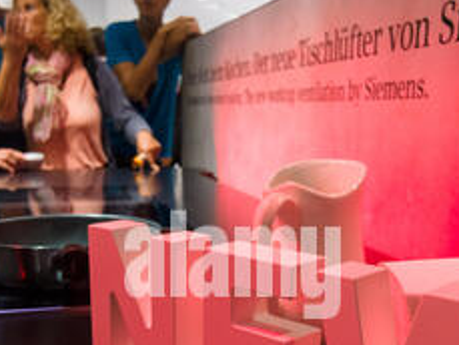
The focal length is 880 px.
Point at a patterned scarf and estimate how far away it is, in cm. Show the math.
Pixel: (47, 91)
Endpoints: (41, 141), (55, 51)
Span in pixels = √((55 − 41)² + (141 − 51)²) = 91 px
True span ≈ 28.5 cm
Distance = focal length × true span ÷ span in pixels = 880 × 28.5 ÷ 91 = 275.6 cm
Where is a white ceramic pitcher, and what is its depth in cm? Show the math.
Pixel: (317, 201)
Endpoints: (267, 189), (359, 213)
Span in pixels = √((359 − 267)² + (213 − 189)²) = 95 px
True span ≈ 14.4 cm
Distance = focal length × true span ÷ span in pixels = 880 × 14.4 ÷ 95 = 133.4 cm
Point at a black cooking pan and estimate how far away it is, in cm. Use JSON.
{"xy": [41, 249], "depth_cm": 148.4}
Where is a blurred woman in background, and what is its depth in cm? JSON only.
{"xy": [61, 85], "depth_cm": 281.7}
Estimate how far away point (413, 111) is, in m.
1.718
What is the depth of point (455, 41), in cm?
159.7
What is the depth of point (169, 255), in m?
1.227
